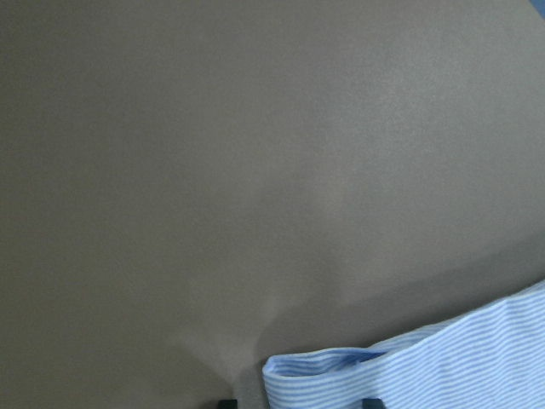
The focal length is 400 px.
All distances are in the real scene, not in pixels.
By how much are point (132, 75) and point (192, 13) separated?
0.121ft

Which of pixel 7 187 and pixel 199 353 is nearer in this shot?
pixel 7 187

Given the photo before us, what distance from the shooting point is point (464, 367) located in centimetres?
19.7

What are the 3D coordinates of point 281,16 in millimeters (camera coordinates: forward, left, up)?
(178, -4, 85)

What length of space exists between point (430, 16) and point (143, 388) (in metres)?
0.221

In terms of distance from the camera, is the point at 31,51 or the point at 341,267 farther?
the point at 341,267

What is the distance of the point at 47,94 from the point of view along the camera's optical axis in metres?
0.152

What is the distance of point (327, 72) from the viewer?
0.185 metres

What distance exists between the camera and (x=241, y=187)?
0.175m

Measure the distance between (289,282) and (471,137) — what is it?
0.126m

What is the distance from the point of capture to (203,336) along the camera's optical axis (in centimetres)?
17.2

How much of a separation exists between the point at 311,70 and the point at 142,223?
102mm

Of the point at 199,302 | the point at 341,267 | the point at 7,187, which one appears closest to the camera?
the point at 7,187

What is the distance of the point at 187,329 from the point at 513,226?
0.187 m

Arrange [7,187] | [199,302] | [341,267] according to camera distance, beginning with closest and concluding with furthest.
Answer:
[7,187] → [199,302] → [341,267]

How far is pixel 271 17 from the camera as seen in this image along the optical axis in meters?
0.176

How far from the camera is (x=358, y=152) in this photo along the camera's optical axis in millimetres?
192

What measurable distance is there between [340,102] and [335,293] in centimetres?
9.2

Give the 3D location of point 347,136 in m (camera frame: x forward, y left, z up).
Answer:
(0.190, -0.036, 0.034)

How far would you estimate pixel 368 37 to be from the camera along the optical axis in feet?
0.625

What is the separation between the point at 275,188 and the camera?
18.0 centimetres

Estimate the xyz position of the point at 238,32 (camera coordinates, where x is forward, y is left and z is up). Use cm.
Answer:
(17.3, 1.5, 7.6)
